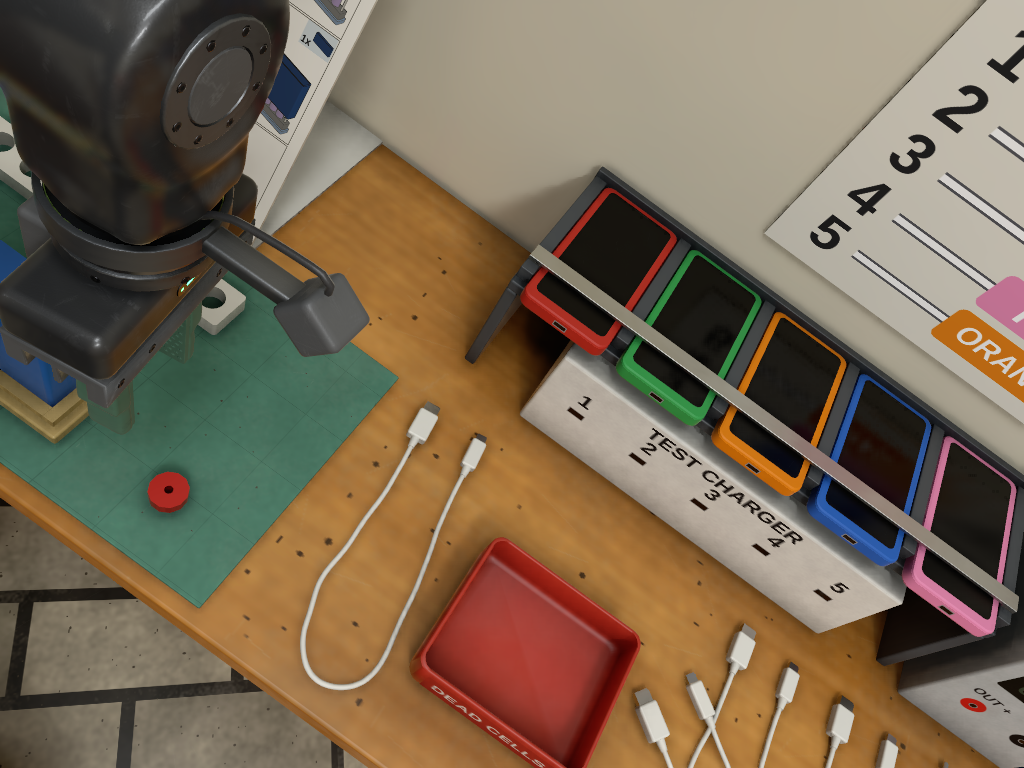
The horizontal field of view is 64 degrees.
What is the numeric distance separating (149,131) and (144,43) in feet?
0.098

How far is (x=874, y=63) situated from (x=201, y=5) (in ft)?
1.468

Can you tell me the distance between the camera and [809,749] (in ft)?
2.060

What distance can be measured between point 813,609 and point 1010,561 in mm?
149

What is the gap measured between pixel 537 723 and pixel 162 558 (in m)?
0.273

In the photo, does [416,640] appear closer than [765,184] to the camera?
Yes

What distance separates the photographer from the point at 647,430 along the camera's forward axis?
612 mm

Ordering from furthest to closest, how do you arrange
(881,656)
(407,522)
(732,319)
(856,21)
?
1. (881,656)
2. (732,319)
3. (407,522)
4. (856,21)

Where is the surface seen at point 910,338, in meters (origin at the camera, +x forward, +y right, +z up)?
(0.637, 0.311, 0.035)

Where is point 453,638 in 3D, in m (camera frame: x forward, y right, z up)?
(0.568, -0.041, -0.177)

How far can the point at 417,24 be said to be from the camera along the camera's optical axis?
0.673 metres

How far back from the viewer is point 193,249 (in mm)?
307

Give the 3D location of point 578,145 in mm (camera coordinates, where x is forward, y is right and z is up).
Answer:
(674, 55, 197)

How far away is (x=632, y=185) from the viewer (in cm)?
67.5

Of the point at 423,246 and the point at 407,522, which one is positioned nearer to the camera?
the point at 407,522

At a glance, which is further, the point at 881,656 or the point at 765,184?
the point at 881,656

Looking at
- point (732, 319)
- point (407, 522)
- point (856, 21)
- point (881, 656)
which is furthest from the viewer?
point (881, 656)

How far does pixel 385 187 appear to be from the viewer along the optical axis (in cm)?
75.1

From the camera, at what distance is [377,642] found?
21.75 inches

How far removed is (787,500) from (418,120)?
45.6 centimetres

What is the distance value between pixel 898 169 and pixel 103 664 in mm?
1218

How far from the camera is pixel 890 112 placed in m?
0.533

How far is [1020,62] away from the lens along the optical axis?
479 mm
